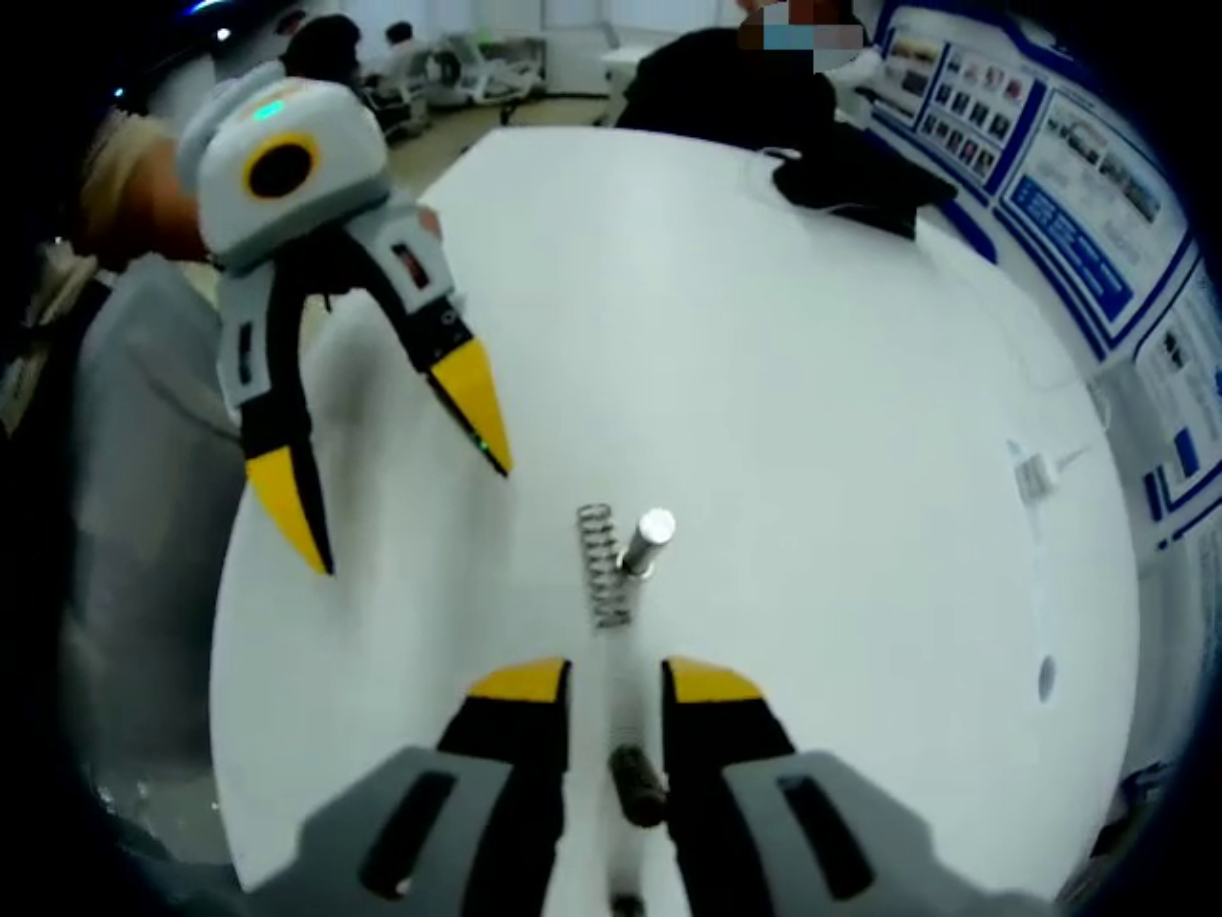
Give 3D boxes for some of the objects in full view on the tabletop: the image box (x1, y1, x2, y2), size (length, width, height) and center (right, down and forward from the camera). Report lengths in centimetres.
silver metal pin: [619, 508, 676, 579], [1.2, 1.2, 5.7], [1.1, 3.4, 14.5] cm

